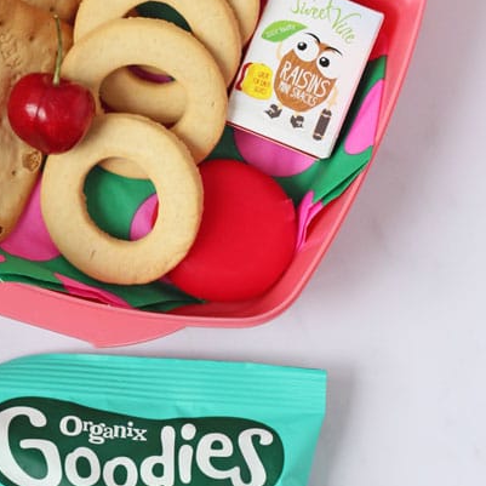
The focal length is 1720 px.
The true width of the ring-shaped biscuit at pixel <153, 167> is 5.0 centimeters.
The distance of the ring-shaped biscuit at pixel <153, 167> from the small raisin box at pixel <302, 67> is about 5.4 centimeters.
